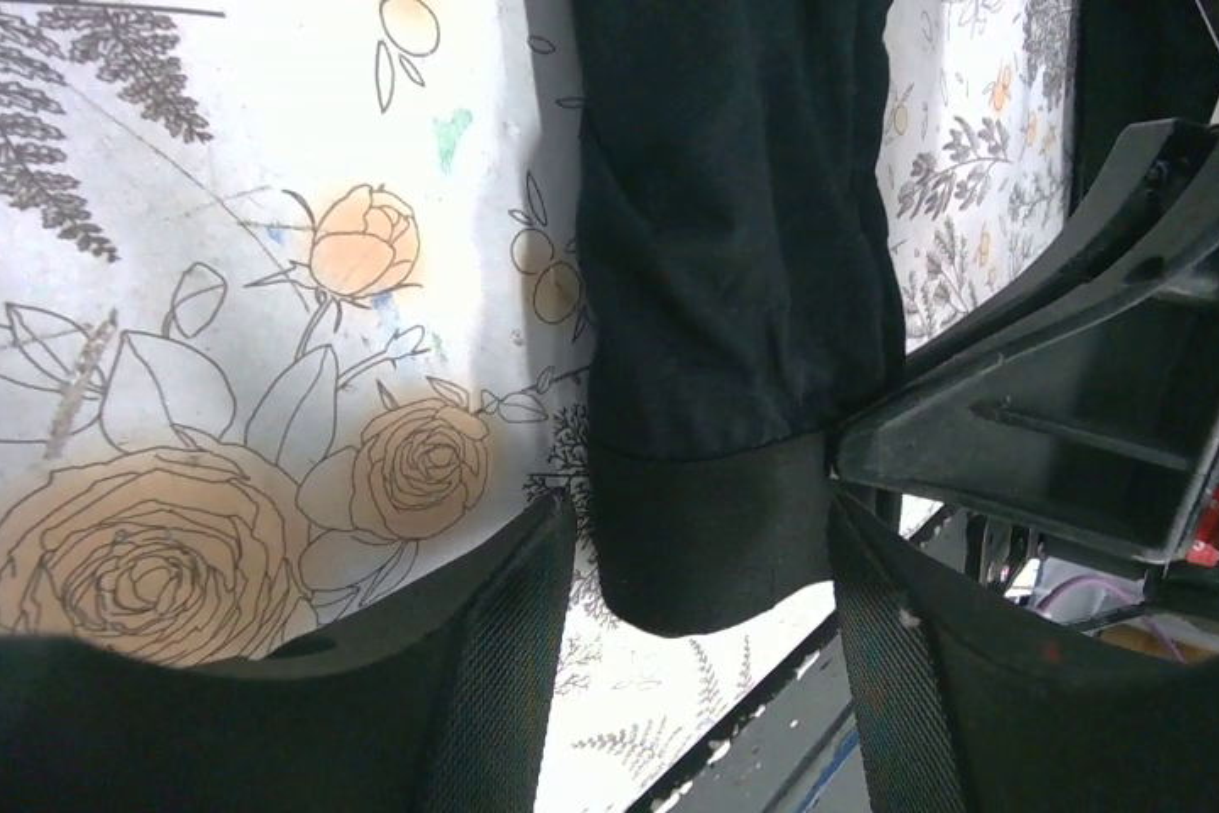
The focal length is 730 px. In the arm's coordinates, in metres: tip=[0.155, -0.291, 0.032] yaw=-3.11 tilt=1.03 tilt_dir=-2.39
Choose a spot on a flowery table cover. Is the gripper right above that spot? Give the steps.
Flowery table cover: at (295, 322)
Where the gripper would land: (704, 506)
Offset right in the image: about -0.062 m
Offset up in the image: about 0.042 m
Image right, in the arm's axes = (cos(yaw), sin(yaw)) = (cos(-3.11), sin(-3.11)) = (-1.000, -0.032)
Image up, in the arm's axes = (-sin(yaw), cos(yaw)) = (0.032, -1.000)
Move = offset right * image right + offset up * image up = -0.062 * (-1.000, -0.032) + 0.042 * (0.032, -1.000) = (0.063, -0.040) m
New position = tip + move = (0.155, -0.291) + (0.063, -0.040) = (0.218, -0.331) m
Distance to move = sqrt(0.063^2 + (-0.040)^2) = 0.075 m
Lined up (within 0.02 m)? 0.075 >= 0.02, so no
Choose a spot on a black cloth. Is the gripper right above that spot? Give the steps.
Black cloth: at (733, 253)
Where the gripper would land: (704, 506)
Offset right in the image: about 0.009 m
Offset up in the image: about 0.050 m
Image right, in the arm's axes = (cos(yaw), sin(yaw)) = (cos(-3.11), sin(-3.11)) = (-1.000, -0.032)
Image up, in the arm's axes = (-sin(yaw), cos(yaw)) = (0.032, -1.000)
Move = offset right * image right + offset up * image up = 0.009 * (-1.000, -0.032) + 0.050 * (0.032, -1.000) = (-0.007, -0.050) m
New position = tip + move = (0.155, -0.291) + (-0.007, -0.050) = (0.148, -0.341) m
Distance to move = sqrt((-0.007)^2 + (-0.050)^2) = 0.050 m
Lined up (within 0.02 m)? 0.050 >= 0.02, so no
